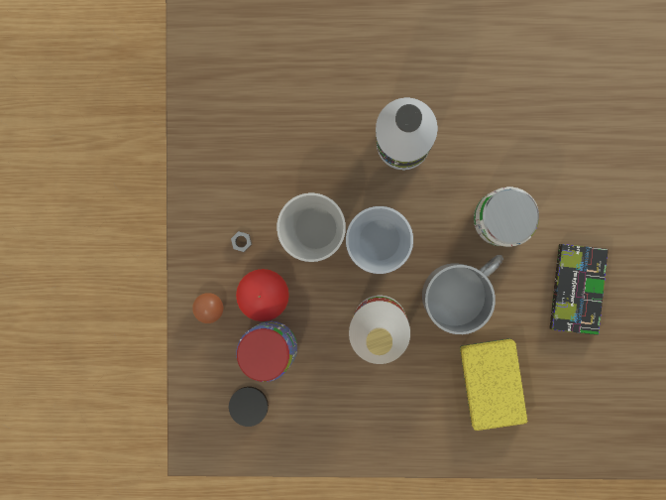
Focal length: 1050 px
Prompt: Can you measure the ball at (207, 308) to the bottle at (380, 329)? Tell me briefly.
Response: About 1.2 feet.

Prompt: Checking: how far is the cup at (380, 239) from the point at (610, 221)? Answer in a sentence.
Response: The distance is about 1.1 feet.

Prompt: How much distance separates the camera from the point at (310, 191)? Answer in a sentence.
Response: It's about 4.9 feet away.

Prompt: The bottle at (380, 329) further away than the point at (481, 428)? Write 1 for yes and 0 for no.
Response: 0

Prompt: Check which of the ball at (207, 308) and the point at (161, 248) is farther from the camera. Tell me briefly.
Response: Farther: the point at (161, 248)

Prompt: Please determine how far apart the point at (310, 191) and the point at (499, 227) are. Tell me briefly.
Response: Around 0.9 feet.

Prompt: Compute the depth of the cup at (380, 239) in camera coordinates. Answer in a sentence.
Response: The cup at (380, 239) sits about 4.9 feet away.

